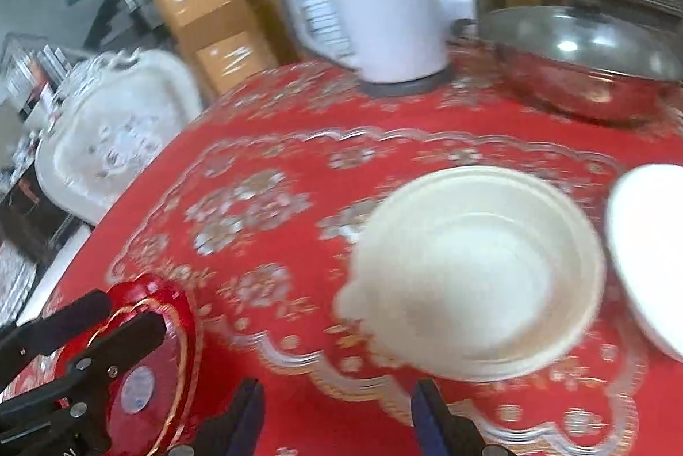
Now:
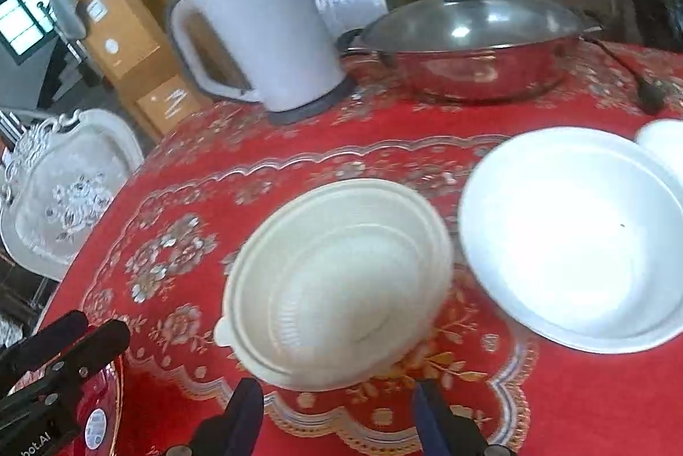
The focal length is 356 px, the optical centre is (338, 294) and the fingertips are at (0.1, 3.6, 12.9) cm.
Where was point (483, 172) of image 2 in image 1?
[623, 192]
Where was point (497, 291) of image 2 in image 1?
[638, 307]
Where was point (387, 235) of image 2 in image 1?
[523, 230]
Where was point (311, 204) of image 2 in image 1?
[446, 182]
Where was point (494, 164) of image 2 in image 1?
[630, 186]
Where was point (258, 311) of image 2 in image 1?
[385, 283]
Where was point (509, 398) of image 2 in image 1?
[621, 406]
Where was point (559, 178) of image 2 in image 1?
[674, 213]
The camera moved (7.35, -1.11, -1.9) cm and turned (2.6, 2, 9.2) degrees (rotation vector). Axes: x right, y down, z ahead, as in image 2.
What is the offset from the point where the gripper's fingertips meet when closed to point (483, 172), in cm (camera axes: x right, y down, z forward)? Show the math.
In image 1: (623, 192)
Lens distortion: too large to triangulate
Depth by eye ~ 18.9 cm
Right of the camera ~ 8.6 cm
Down from the camera ~ -7.2 cm
From the fingertips = (right, down, depth) - fingertips = (8.6, -7.2, 18.9) - (0.1, 3.6, 12.9) = (8.5, -10.8, 6.0) cm
Between the fingers? no
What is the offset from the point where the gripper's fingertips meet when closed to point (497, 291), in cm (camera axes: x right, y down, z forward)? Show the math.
In image 1: (638, 307)
Lens distortion: too large to triangulate
Depth by eye ~ 15.1 cm
Right of the camera ~ 7.3 cm
Down from the camera ~ -0.1 cm
From the fingertips = (right, down, depth) - fingertips = (7.3, -0.1, 15.1) - (0.1, 3.6, 12.9) = (7.2, -3.7, 2.2) cm
Between the fingers? no
